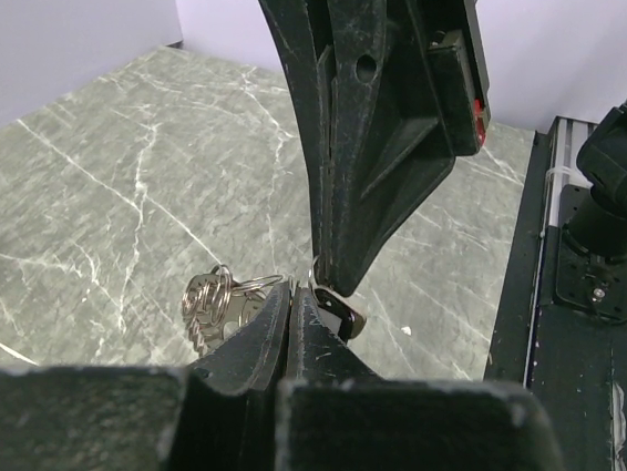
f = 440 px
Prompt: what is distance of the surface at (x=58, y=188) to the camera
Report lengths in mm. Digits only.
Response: 528

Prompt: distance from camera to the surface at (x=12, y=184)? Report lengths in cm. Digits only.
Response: 53.1

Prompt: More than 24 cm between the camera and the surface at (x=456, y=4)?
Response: No

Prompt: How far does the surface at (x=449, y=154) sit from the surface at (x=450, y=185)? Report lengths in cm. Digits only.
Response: 38.6

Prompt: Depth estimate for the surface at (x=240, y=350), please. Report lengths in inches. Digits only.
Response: 3.5

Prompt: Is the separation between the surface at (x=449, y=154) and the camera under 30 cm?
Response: Yes

